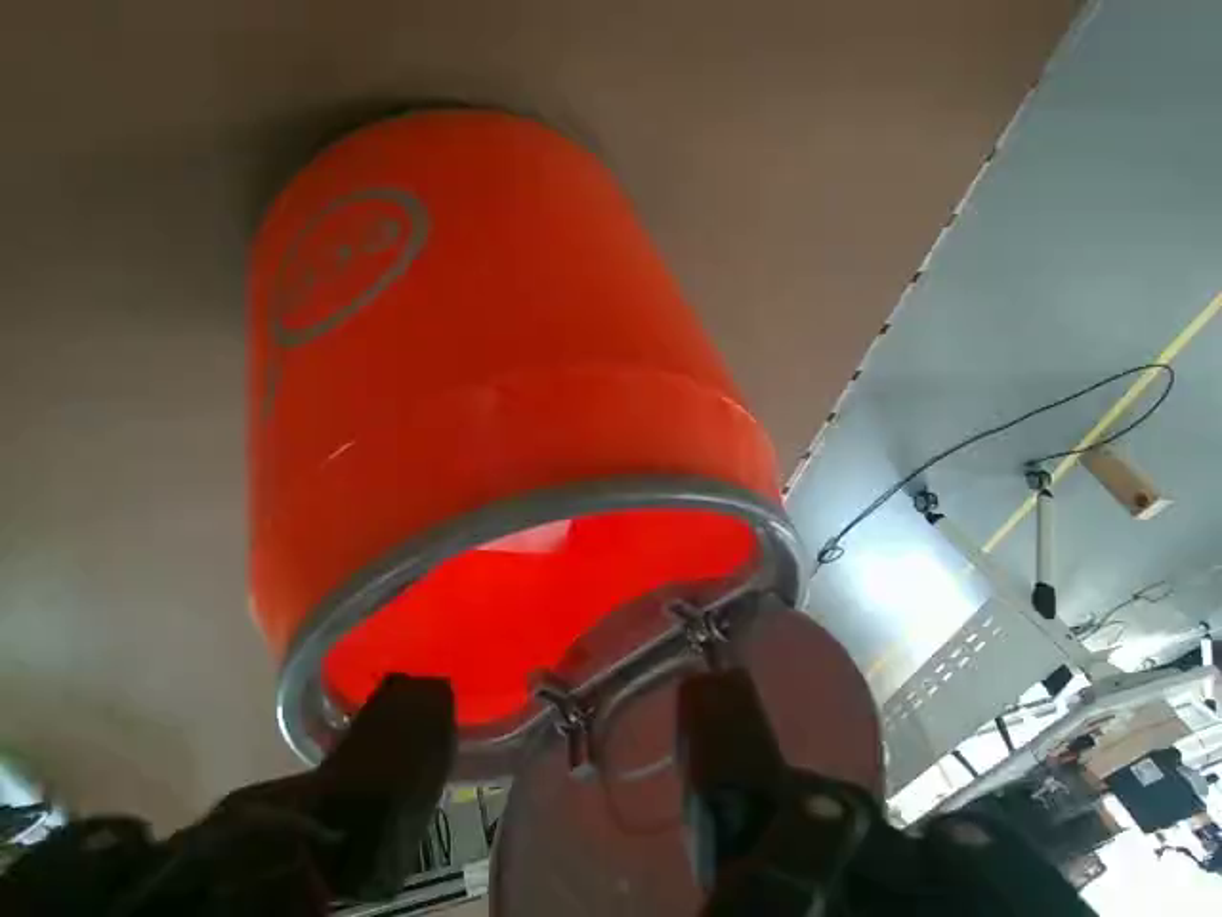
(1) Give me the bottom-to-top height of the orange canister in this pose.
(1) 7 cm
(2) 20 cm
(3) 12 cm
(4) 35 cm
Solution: (2) 20 cm
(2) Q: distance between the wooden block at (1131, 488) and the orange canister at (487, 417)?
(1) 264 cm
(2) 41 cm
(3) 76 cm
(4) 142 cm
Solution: (1) 264 cm
